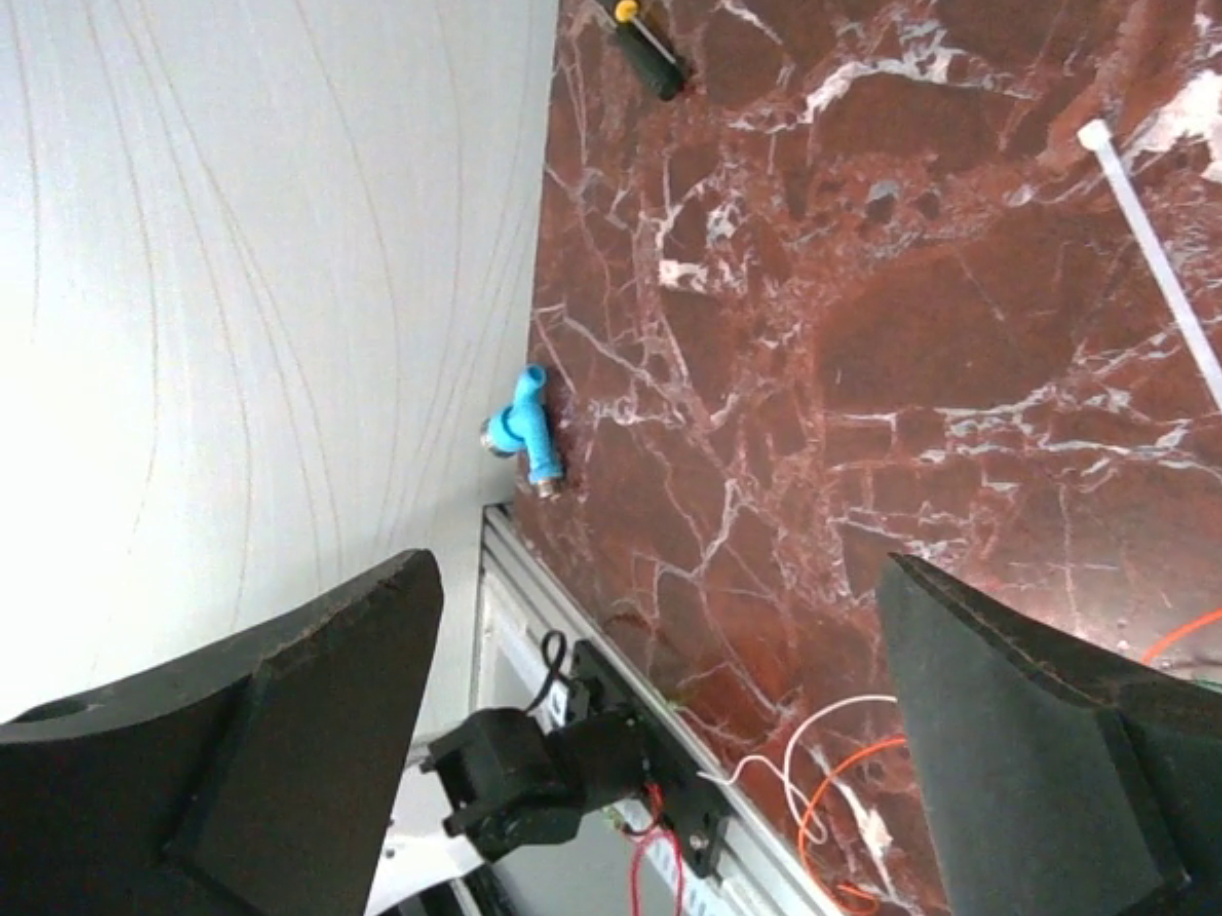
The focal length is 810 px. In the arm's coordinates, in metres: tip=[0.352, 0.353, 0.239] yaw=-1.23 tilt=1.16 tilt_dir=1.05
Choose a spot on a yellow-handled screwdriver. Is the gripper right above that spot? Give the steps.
Yellow-handled screwdriver: pixel (645, 50)
Spot straight below the gripper: (1197, 476)
Offset right in the picture: about -0.303 m
Offset up in the picture: about 0.231 m
Picture right, in the arm's axes = (cos(yaw), sin(yaw)) = (cos(-1.23), sin(-1.23)) = (0.334, -0.942)
Picture up, in the arm's axes = (-sin(yaw), cos(yaw)) = (0.942, 0.334)
Move = offset right * picture right + offset up * picture up = -0.303 * (0.334, -0.942) + 0.231 * (0.942, 0.334) = (0.116, 0.363) m
New position = tip + move = (0.352, 0.353) + (0.116, 0.363) = (0.468, 0.716) m
Length of the move = sqrt(0.116^2 + 0.363^2) = 0.381 m
Lined up (within 0.02 m)? 0.381 >= 0.02, so no
